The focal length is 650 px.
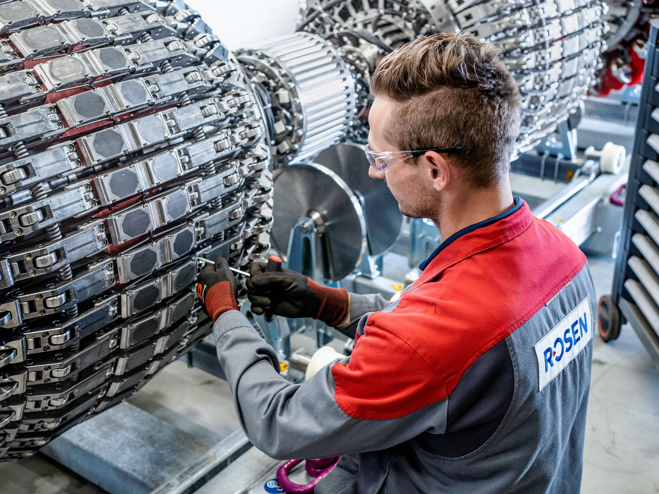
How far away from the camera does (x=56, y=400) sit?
1.37m

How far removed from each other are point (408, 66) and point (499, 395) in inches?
23.8

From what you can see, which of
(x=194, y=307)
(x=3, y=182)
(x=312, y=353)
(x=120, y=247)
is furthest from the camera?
(x=312, y=353)

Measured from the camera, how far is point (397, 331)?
1.09 metres

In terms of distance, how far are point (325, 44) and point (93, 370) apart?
4.21 ft

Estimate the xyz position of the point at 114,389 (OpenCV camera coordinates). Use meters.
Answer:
(-0.52, 0.34, 1.55)

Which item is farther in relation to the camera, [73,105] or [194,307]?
[194,307]

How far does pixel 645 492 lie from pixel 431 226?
1430mm

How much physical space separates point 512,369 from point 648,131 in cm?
168

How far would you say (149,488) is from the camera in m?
1.87

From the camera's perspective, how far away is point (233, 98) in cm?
157

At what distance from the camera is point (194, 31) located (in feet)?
5.09

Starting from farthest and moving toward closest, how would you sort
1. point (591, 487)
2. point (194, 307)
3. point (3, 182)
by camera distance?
1. point (591, 487)
2. point (194, 307)
3. point (3, 182)

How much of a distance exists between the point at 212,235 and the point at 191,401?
110 cm

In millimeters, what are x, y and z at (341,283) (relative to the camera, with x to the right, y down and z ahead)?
(51, 154, 2704)

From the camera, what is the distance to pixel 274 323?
2.12 meters

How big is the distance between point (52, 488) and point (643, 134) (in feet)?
7.85

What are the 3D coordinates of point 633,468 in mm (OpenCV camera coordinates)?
(1028, 750, 2208)

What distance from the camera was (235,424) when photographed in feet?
7.66

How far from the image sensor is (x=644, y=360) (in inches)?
110

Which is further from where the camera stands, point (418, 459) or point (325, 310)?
point (325, 310)

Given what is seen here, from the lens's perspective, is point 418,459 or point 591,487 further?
point 591,487

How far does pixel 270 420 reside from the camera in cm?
120
